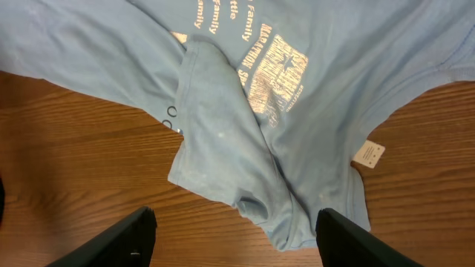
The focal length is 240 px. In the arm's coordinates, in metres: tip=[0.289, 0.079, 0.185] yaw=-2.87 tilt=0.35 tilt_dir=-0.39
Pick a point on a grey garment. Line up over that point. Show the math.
Grey garment: at (292, 75)
Where the gripper would land: (283, 128)
Gap right in the picture ≈ 0.007 m
Gap up in the picture ≈ 0.059 m
Picture right, in the arm's axes = (cos(yaw), sin(yaw)) = (cos(-2.87), sin(-2.87)) = (-0.963, -0.268)
Picture up, in the arm's axes = (-sin(yaw), cos(yaw)) = (0.268, -0.963)
Move = gap right × picture right + gap up × picture up = 0.007 × (-0.963, -0.268) + 0.059 × (0.268, -0.963) = (0.009, -0.059) m
Target = tip + move = (0.289, 0.079) + (0.009, -0.059) = (0.298, 0.020) m
Length of the move = √(0.009² + (-0.059)²) = 0.060 m
Lined up to begin with (within 0.02 m)? 0.060 ≥ 0.02, so no
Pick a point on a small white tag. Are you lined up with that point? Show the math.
Small white tag: at (368, 155)
Where the gripper would land: (283, 128)
Gap right in the picture ≈ 0.092 m
Gap up in the picture ≈ -0.024 m
Picture right, in the arm's axes = (cos(yaw), sin(yaw)) = (cos(-2.87), sin(-2.87)) = (-0.963, -0.268)
Picture up, in the arm's axes = (-sin(yaw), cos(yaw)) = (0.268, -0.963)
Move = gap right × picture right + gap up × picture up = 0.092 × (-0.963, -0.268) + (-0.024) × (0.268, -0.963) = (-0.095, -0.002) m
Target = tip + move = (0.289, 0.079) + (-0.095, -0.002) = (0.194, 0.077) m
Length of the move = √((-0.095)² + (-0.002)²) = 0.095 m
Lined up (within 0.02 m)? 0.095 ≥ 0.02, so no
